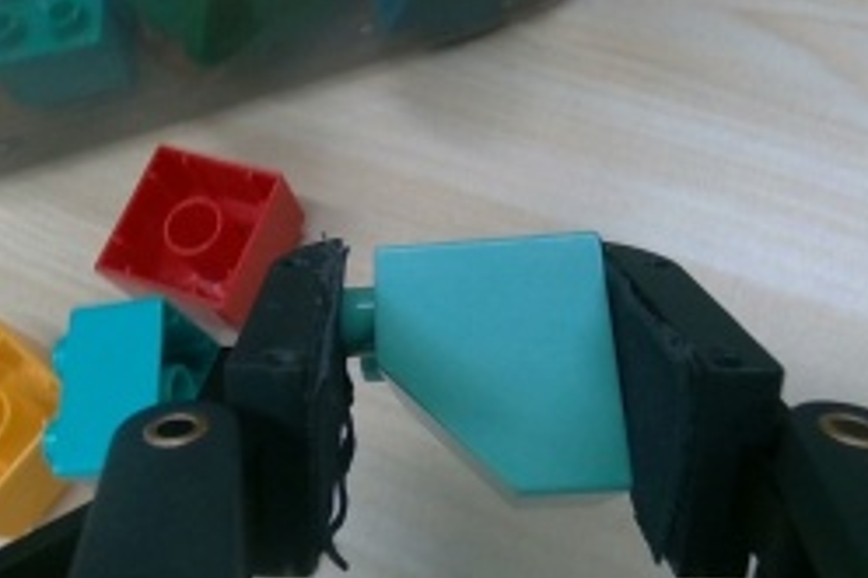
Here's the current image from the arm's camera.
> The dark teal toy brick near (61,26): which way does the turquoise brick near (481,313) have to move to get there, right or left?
left
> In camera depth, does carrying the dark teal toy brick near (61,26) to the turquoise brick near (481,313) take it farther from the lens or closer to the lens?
closer
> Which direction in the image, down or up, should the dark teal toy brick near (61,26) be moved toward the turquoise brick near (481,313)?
down
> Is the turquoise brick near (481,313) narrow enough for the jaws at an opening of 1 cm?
No
